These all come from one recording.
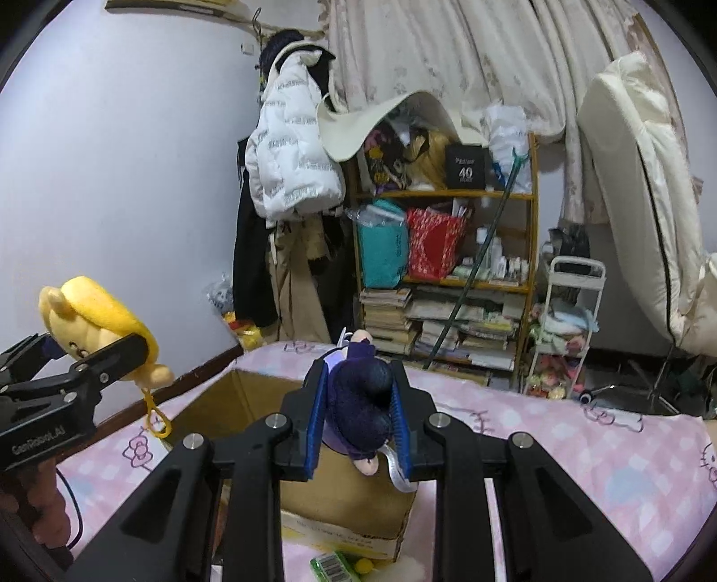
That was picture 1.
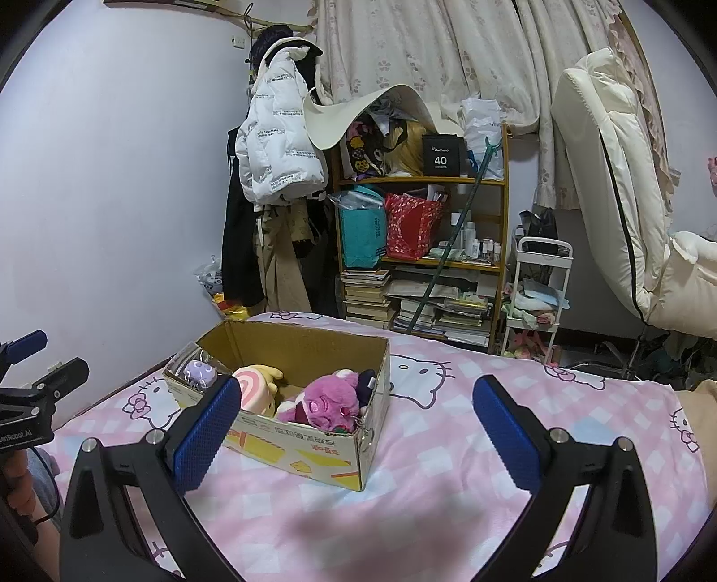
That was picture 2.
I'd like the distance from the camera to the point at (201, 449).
2.6 in

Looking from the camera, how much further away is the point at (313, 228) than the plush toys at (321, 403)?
40.3 in

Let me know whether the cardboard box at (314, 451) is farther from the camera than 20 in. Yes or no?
no

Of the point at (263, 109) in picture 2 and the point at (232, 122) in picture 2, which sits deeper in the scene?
the point at (232, 122) in picture 2

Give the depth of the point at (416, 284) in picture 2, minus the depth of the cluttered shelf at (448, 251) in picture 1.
7.3 in

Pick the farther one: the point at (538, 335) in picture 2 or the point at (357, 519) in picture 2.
the point at (538, 335) in picture 2

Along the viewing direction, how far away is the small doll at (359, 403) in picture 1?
3.9 in

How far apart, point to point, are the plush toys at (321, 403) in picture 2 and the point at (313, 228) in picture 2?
43.8 in

